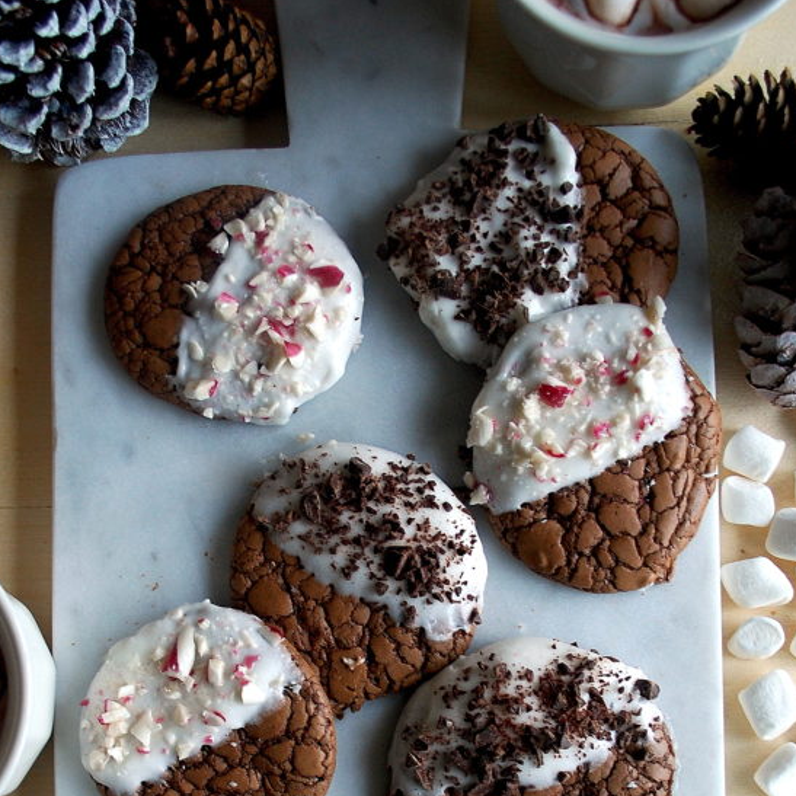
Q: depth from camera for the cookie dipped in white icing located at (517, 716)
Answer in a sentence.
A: The depth of the cookie dipped in white icing located at (517, 716) is 20.1 in.
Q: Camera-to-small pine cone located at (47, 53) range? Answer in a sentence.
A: The camera is separated from the small pine cone located at (47, 53) by 19.7 in.
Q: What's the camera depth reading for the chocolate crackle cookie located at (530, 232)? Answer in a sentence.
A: Relative to the camera, the chocolate crackle cookie located at (530, 232) sits at a depth of 20.4 in.
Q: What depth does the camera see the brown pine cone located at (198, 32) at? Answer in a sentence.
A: The range from the camera to the brown pine cone located at (198, 32) is 20.3 in.
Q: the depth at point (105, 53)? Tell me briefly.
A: The depth of point (105, 53) is 19.9 in.
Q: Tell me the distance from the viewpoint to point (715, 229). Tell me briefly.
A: Point (715, 229) sits 21.1 in from the camera.
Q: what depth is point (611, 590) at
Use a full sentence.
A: The distance from the camera to point (611, 590) comes out to 20.4 in.
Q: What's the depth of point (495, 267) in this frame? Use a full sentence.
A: The distance from the camera to point (495, 267) comes out to 20.4 in.
